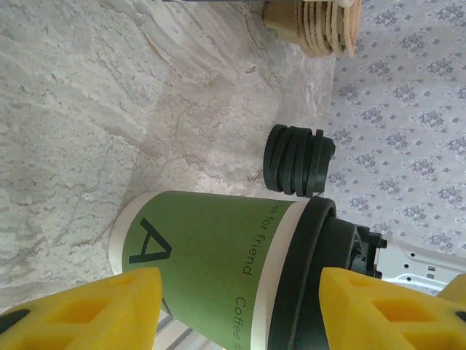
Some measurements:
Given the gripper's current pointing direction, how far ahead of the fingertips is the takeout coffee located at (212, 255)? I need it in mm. 28 mm
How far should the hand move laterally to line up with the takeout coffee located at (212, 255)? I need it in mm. left 12 mm
